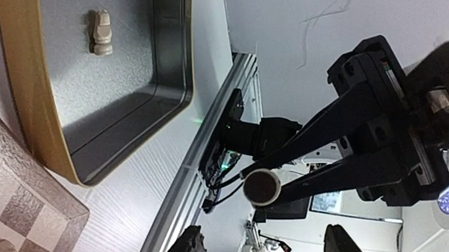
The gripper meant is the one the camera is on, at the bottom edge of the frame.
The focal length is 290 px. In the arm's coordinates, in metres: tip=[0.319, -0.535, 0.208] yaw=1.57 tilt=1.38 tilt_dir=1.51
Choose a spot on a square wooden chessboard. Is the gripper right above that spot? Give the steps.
Square wooden chessboard: pixel (43, 220)
Where the gripper would land: left of the picture
Error right in the picture: about 0.003 m
Error up in the picture: about -0.070 m
Picture right, in the arm's axes = (cos(yaw), sin(yaw)) = (cos(1.57), sin(1.57)) = (0.001, 1.000)
Picture up, in the arm's axes = (-sin(yaw), cos(yaw)) = (-1.000, 0.001)
Move = error right * picture right + error up * picture up = 0.003 * (0.001, 1.000) + (-0.070) * (-1.000, 0.001) = (0.070, 0.003) m
Target = tip + move = (0.319, -0.535) + (0.070, 0.003) = (0.389, -0.532) m
Distance to move = sqrt(0.070^2 + 0.003^2) = 0.070 m
Lined up (within 0.02 m)? 0.070 >= 0.02, so no
